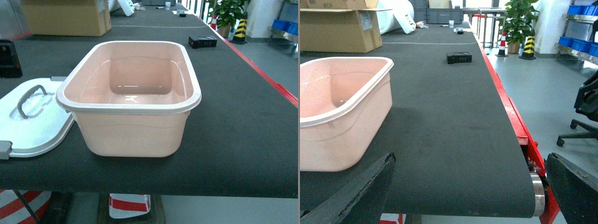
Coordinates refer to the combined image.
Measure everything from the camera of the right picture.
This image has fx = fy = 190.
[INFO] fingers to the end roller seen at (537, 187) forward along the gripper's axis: 16.2 centimetres
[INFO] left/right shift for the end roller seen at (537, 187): Right by 15.1 centimetres
